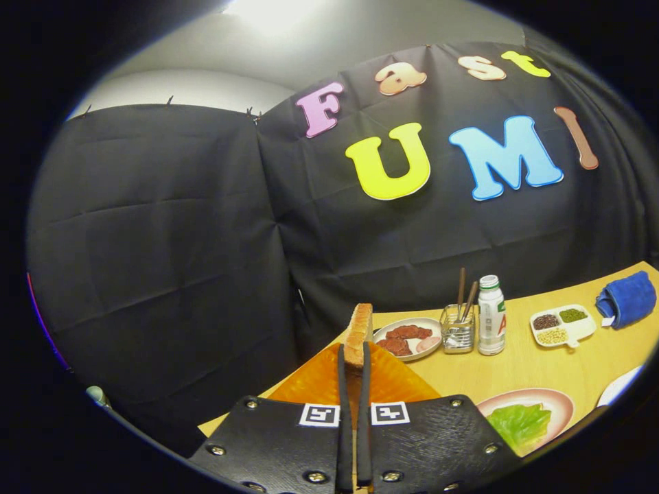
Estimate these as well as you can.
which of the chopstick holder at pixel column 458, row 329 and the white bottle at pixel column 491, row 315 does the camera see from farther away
the chopstick holder

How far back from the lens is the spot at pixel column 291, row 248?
105.2 centimetres

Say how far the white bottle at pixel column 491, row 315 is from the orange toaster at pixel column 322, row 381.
38.5 centimetres

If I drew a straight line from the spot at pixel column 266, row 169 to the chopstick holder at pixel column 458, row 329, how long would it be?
114.5 centimetres

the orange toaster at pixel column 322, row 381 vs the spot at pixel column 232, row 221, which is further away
the spot at pixel column 232, row 221

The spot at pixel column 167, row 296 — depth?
62.4 centimetres

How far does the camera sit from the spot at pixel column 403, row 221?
75.2 centimetres

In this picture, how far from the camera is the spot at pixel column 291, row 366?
90.4 centimetres

